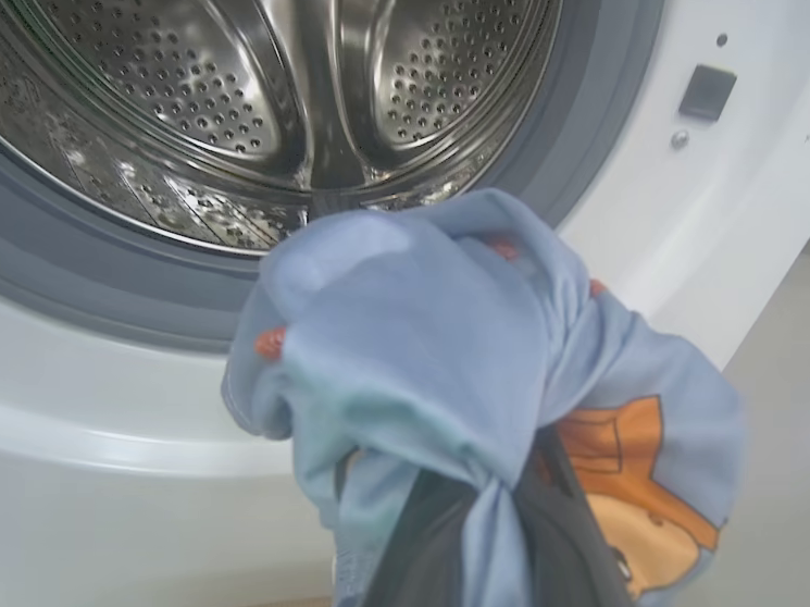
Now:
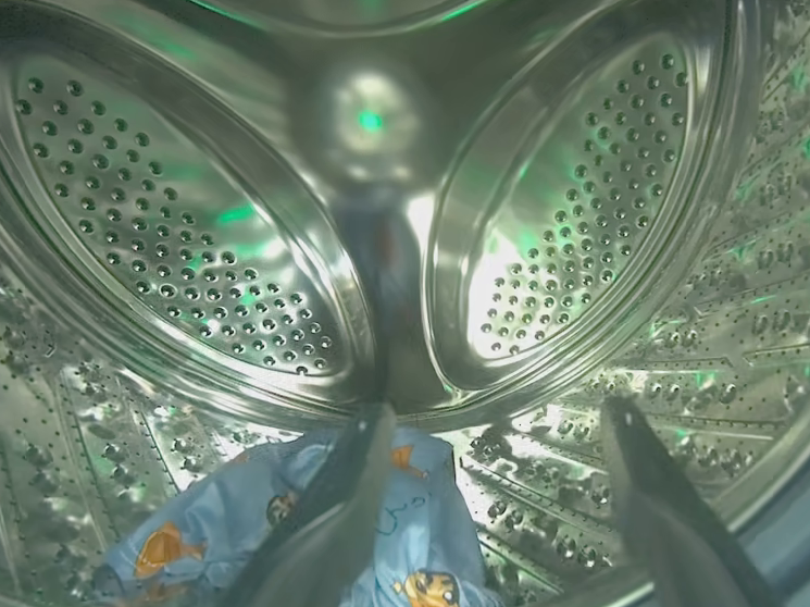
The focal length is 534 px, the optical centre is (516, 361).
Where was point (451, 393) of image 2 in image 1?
[367, 173]
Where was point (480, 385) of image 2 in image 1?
[391, 167]
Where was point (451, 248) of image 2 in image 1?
[355, 28]
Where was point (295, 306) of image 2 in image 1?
[230, 85]
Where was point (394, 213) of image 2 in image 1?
[306, 0]
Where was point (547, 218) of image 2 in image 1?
[434, 11]
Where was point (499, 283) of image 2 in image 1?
[399, 71]
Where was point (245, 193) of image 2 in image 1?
out of view
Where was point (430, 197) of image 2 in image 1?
out of view
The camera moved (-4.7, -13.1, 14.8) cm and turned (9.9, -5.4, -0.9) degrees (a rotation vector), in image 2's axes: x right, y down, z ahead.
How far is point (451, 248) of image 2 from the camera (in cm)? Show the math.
In image 1: (355, 28)
Lens distortion: small
Without the rotation = (355, 28) rotated by (-9.9, 5.4, 0.9) degrees = (424, 148)
Shift in y = 148 - 248 = -100 px
Pixels from centre = 148 - 361 = -213 px
Depth = (focal length * move down - pixels from centre * move ahead) / shift = (534 * (-13.1) - (-213) * 14.8) / (-100) = (-6995.4 - (-3152.4)) / (-100) = -3843 / (-100) = 38.4 cm
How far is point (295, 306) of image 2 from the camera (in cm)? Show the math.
In image 1: (230, 85)
Lens distortion: too large to triangulate
Depth by eye ≈ 39.2 cm
